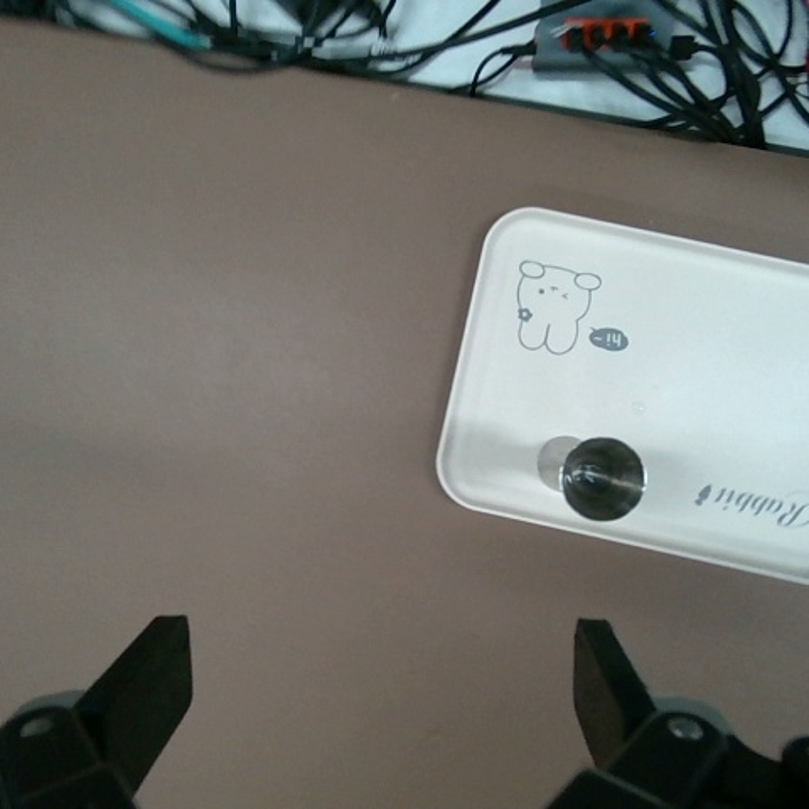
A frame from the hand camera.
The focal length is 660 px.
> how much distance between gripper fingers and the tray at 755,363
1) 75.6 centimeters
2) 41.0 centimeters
2
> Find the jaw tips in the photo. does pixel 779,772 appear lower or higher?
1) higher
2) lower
2
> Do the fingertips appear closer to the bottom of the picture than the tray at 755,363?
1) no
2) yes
2
